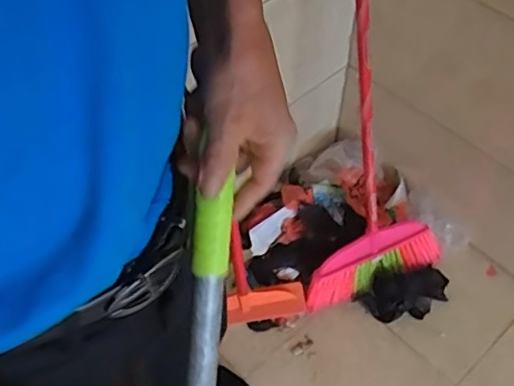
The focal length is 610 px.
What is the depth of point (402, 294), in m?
1.288
